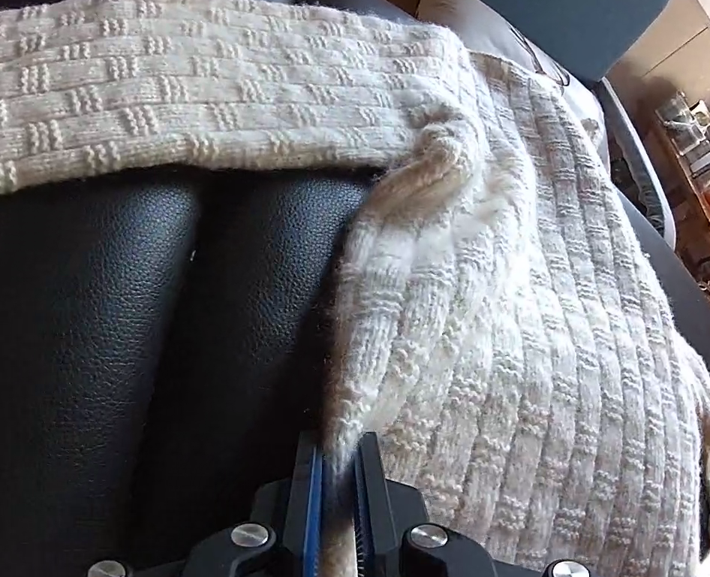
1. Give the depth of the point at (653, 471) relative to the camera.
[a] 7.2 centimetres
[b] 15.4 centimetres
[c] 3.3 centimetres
b
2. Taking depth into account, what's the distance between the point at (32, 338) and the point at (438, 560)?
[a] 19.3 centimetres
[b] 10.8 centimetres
b
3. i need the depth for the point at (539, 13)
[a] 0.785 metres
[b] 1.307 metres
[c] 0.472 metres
a
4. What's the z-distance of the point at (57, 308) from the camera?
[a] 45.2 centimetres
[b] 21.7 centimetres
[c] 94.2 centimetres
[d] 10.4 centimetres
d
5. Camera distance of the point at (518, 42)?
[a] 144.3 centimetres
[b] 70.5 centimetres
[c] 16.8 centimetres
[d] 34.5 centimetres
b
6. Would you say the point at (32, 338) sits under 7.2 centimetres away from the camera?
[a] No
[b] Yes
a
